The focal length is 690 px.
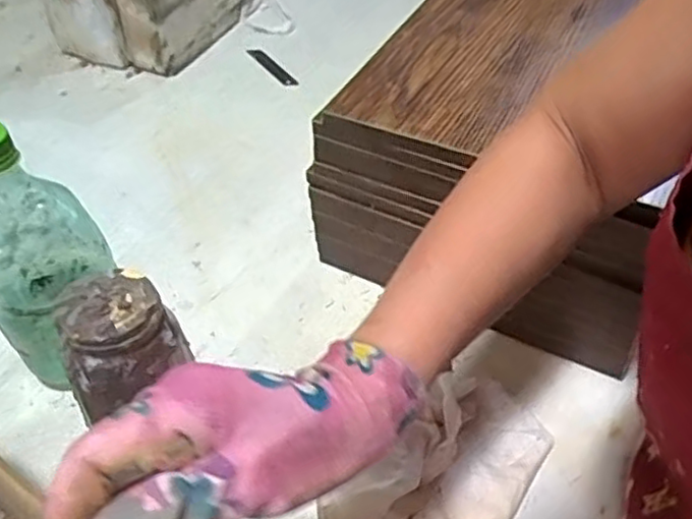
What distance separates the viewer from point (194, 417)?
23.5cm

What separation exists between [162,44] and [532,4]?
0.427m

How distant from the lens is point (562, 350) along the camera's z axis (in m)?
0.537

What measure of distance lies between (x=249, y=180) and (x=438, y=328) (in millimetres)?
450

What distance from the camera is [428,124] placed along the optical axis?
501mm

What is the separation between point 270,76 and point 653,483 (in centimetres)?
66.3

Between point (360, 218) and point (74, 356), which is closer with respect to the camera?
point (74, 356)

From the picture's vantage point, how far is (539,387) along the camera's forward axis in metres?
0.522

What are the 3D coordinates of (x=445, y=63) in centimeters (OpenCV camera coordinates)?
(8.0, -15.5, 56.2)

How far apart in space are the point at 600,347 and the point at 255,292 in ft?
0.951

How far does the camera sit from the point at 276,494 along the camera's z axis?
0.236 m

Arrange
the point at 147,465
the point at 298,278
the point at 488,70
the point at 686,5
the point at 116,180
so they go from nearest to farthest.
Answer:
the point at 147,465, the point at 686,5, the point at 488,70, the point at 298,278, the point at 116,180

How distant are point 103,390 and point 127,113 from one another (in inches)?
19.41

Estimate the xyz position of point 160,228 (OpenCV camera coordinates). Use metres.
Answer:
(-0.174, -0.028, 0.665)

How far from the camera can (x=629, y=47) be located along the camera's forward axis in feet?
1.078

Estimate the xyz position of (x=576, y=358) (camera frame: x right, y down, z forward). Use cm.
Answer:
(18.4, 7.9, 53.7)

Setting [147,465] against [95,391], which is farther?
[95,391]

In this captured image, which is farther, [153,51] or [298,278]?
[153,51]

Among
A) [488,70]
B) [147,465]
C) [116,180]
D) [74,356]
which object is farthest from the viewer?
[116,180]

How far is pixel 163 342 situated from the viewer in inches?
15.80

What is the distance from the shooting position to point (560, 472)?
476 mm

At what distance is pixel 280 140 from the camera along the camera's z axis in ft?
2.584

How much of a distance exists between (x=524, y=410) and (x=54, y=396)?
0.357 m
